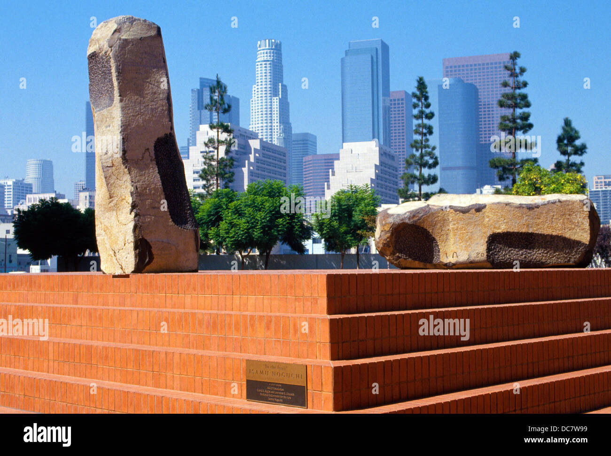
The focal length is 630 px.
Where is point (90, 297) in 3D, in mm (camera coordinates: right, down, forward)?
(-2876, 926, 8492)

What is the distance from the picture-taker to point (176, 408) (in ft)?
20.4

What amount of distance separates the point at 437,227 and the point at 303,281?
417cm

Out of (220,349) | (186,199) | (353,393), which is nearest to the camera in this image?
(353,393)

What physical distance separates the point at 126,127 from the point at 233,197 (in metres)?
32.9

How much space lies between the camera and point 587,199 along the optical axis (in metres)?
9.88

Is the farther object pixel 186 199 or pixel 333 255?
pixel 333 255

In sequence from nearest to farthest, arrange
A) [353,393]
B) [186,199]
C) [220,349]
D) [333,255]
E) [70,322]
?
[353,393], [220,349], [70,322], [186,199], [333,255]

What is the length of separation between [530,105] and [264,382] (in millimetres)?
37780

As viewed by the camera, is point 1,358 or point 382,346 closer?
point 382,346

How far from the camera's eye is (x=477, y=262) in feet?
31.7

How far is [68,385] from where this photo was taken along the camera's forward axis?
7223mm

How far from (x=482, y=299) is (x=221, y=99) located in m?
35.7

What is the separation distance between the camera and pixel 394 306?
6.60 meters

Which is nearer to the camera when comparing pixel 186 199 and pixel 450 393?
pixel 450 393

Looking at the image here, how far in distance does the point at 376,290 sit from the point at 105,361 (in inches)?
130

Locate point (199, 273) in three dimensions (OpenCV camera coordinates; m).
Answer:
(-1.34, 0.57, 7.95)

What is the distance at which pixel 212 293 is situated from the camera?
7.14 metres

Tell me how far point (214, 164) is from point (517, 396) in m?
39.7

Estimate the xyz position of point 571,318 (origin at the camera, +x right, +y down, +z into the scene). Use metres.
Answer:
(3.45, 1.18, 8.21)

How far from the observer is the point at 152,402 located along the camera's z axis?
21.1ft

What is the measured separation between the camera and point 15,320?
8.86 meters
